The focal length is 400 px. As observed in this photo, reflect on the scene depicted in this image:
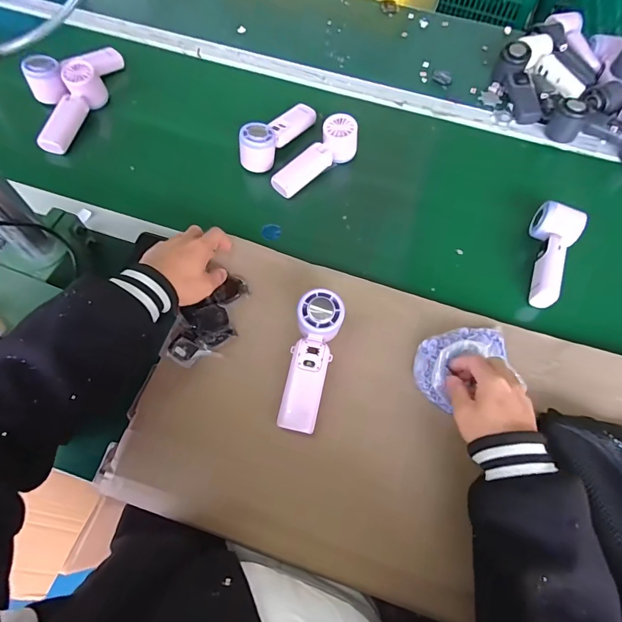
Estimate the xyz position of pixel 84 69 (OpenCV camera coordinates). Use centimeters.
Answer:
(-37.2, -39.6, 65.2)

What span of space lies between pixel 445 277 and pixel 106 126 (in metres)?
0.66

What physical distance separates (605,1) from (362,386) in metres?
1.31

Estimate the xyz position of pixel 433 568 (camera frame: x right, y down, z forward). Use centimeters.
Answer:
(13.6, 28.6, 44.1)

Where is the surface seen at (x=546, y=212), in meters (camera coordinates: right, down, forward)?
(0.343, -0.143, 0.578)

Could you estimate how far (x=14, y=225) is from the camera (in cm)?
43.3

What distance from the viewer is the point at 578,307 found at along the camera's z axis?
78.5 centimetres

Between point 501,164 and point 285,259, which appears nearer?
point 285,259

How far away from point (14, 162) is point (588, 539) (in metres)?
1.46

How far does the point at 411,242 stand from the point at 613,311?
446 mm

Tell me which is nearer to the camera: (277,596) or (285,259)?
(277,596)

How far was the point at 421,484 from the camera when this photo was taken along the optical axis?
48.5cm

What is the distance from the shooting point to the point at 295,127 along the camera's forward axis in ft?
2.17

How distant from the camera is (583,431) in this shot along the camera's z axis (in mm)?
432

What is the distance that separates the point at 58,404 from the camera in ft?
1.09

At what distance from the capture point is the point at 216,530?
18.51 inches

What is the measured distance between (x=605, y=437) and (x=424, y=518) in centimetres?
21.5

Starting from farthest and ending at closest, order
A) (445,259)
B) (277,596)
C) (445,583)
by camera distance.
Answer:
(445,259)
(445,583)
(277,596)

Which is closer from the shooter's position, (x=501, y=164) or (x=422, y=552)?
(x=422, y=552)

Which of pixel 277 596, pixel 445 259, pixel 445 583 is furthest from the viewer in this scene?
pixel 445 259

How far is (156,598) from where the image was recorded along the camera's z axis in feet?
0.87

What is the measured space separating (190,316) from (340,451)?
262 millimetres

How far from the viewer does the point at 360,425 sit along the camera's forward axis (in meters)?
0.53
